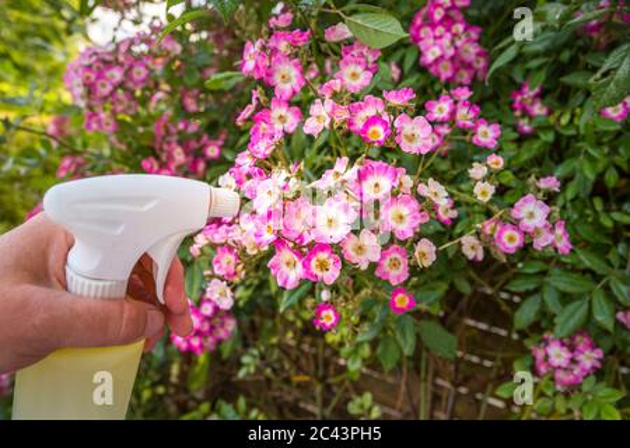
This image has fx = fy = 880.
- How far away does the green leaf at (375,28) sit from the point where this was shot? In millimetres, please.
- Roughly 582 millimetres from the viewpoint.
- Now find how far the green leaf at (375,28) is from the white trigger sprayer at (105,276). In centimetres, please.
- Close to 23.8 centimetres.
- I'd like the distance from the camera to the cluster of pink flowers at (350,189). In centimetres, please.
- Roughly 53.8 centimetres.
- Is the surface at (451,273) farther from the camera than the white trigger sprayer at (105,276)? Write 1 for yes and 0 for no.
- 1
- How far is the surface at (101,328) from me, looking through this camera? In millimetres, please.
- 507 millimetres or so.
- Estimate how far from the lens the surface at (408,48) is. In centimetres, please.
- Close to 76.0 centimetres.
